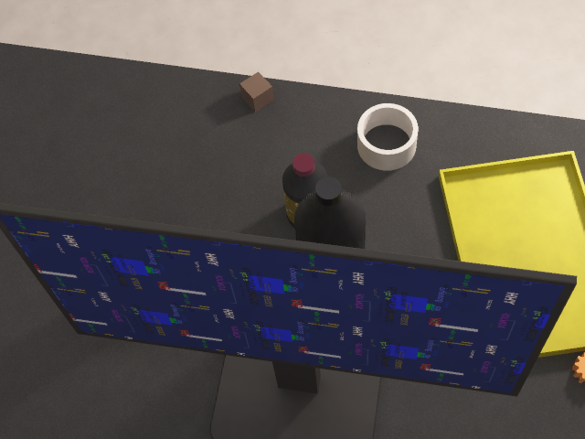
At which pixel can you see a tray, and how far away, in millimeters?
[525,226], 1397 millimeters

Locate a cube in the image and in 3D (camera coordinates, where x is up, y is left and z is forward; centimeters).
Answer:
[257, 91], at (20.0, 5.5, 149.1)

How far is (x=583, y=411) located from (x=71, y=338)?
71.6cm

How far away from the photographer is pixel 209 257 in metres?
0.913

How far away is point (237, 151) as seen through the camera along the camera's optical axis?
148.7cm

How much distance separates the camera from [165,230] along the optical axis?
2.881 feet

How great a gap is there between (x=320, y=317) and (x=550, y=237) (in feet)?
1.707

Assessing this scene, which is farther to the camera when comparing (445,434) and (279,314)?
(445,434)

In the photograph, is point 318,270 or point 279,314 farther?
point 279,314

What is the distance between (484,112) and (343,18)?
0.982 m

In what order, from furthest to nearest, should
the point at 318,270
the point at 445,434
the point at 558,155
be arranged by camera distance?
the point at 558,155, the point at 445,434, the point at 318,270

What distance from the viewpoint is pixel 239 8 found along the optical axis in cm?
243.3

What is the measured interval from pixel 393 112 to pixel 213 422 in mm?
542

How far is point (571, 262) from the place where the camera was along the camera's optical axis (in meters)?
1.367

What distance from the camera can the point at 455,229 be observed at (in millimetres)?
1383

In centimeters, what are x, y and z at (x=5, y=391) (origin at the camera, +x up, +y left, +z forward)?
(-24.1, 40.1, 132.8)

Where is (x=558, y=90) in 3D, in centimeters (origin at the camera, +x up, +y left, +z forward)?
(30.9, -63.6, 226.6)

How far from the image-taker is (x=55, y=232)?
92.2 centimetres

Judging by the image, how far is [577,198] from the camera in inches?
55.61
